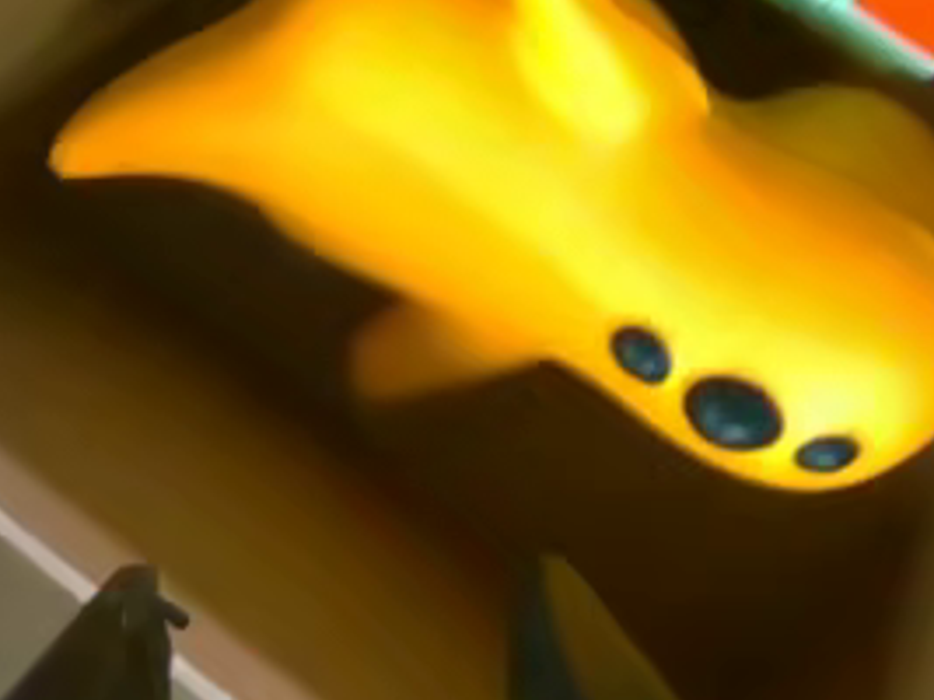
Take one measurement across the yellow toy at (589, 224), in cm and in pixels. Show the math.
Real size ≈ 12.1 cm
Edge pixels: (249, 8), (928, 439)
Size in the image = √((928 - 249)² + (439 - 8)²) = 804 px
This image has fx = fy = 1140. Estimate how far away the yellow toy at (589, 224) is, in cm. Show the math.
Depth = focal length × real size / size in the image = 1140 × 12.1 / 804 = 17.2 cm
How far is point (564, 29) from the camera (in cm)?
15.6
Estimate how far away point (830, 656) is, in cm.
20.6
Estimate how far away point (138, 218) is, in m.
0.249
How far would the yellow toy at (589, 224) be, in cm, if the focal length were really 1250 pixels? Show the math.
Depth = focal length × real size / size in the image = 1250 × 12.1 / 804 = 18.8 cm
